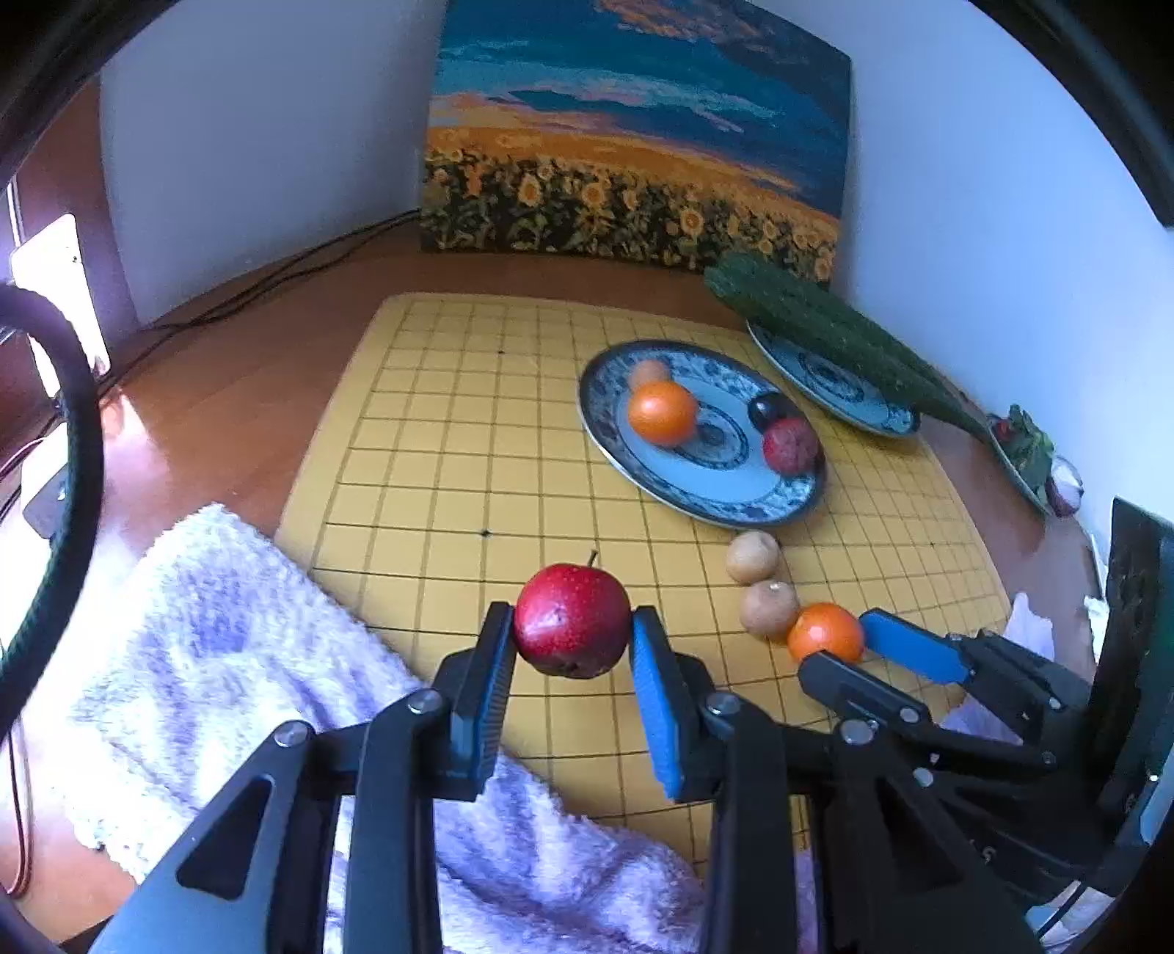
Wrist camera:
> With axes x right, y down, z forward, give the vector in cm that goes from the camera to the sunflower painting.
10.9, -37.6, 33.7
